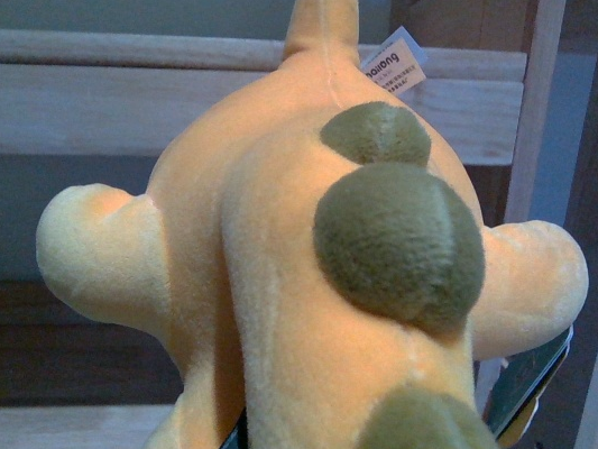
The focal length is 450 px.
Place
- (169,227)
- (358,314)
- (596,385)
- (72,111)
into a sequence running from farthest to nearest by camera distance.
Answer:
(596,385), (72,111), (169,227), (358,314)

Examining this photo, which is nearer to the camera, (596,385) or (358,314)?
(358,314)

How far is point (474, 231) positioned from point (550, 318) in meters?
0.105

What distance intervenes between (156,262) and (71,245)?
0.028m

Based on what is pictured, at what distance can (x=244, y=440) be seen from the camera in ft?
0.224

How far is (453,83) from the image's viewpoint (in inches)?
11.00

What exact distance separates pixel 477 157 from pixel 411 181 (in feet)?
0.855

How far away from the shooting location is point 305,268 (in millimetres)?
61

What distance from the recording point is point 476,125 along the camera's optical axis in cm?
28.7

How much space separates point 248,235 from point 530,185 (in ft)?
0.930

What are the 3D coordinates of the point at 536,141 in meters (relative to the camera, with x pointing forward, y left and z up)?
(0.295, -0.155, 0.054)

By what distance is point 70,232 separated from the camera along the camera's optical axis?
5.09 inches

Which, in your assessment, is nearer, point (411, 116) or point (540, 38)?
point (411, 116)

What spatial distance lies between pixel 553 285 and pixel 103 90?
244mm

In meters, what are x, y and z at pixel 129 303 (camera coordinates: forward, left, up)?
(0.125, 0.048, -0.023)

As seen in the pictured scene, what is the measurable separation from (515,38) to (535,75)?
0.102ft

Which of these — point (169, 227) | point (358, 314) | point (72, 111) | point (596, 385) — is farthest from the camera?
point (596, 385)

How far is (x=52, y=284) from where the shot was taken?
13.0cm

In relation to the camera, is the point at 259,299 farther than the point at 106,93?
No

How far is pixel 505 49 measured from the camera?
0.307 m

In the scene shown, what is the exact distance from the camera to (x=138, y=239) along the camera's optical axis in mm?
126

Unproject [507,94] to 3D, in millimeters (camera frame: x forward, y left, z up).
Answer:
(285, -131, 81)

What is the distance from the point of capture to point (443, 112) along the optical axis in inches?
11.12
